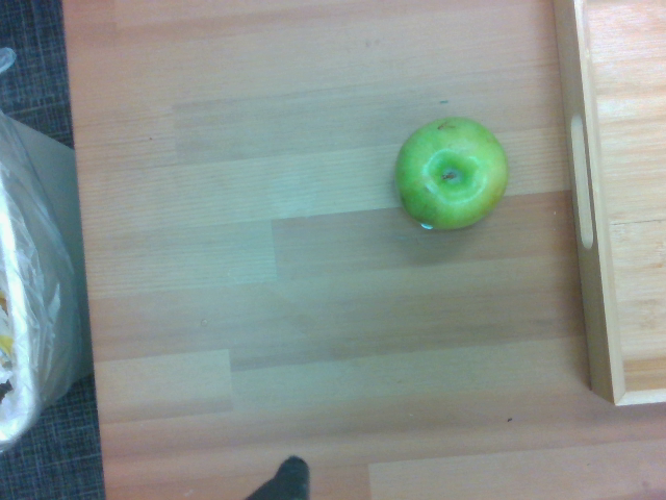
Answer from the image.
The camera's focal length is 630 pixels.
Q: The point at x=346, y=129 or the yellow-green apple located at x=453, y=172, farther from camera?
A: The point at x=346, y=129
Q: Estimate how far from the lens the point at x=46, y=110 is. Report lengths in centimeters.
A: 105.2cm
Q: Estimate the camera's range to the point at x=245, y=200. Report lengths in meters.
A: 0.415m
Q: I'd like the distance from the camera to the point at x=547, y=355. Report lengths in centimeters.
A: 40.6cm
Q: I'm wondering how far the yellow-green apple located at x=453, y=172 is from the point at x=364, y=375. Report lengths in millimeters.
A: 143mm
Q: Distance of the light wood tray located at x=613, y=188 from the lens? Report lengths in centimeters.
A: 40.8cm
